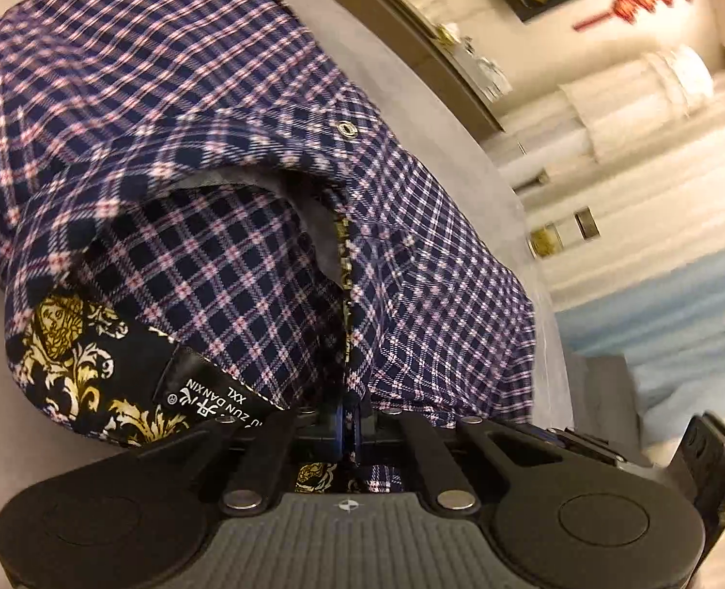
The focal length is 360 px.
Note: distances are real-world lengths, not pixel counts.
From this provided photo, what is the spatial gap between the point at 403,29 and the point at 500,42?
68.9cm

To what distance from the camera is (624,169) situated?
1552 mm

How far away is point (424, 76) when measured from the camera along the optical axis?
1.411 meters

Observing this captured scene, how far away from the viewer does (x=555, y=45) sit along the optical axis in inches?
56.93

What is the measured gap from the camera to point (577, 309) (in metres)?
1.710

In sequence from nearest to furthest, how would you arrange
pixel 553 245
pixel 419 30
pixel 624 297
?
pixel 553 245 → pixel 419 30 → pixel 624 297

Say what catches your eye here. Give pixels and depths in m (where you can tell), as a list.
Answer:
- XXL label (208, 396)
- glass jar (561, 231)
- white column (619, 110): 1.324 m

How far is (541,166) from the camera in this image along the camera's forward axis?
68.39 inches

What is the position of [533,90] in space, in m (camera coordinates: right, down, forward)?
(1.021, -1.218, 1.742)

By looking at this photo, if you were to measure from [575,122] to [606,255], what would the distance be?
2.372 ft

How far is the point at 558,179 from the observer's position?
1.794m

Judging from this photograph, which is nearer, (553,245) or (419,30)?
(553,245)

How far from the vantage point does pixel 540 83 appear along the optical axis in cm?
168.5

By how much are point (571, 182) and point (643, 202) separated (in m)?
0.447

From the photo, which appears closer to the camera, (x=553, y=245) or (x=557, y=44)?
(x=553, y=245)

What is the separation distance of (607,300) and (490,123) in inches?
42.90

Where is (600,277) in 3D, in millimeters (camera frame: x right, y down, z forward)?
(1271, -102, 1640)

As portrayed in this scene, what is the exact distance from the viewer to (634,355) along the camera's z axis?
1445 millimetres
